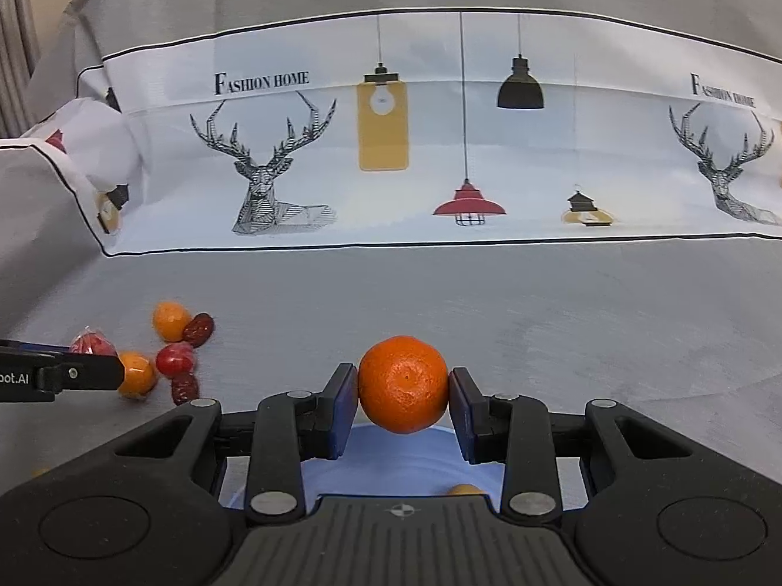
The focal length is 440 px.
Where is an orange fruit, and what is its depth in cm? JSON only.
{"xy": [403, 376], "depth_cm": 13.4}
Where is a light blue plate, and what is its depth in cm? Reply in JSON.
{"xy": [380, 463], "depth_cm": 25.3}
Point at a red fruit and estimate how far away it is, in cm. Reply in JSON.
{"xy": [174, 360], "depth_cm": 30.8}
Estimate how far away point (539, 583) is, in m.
0.042
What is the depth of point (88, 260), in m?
0.432
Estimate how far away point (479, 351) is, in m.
0.333
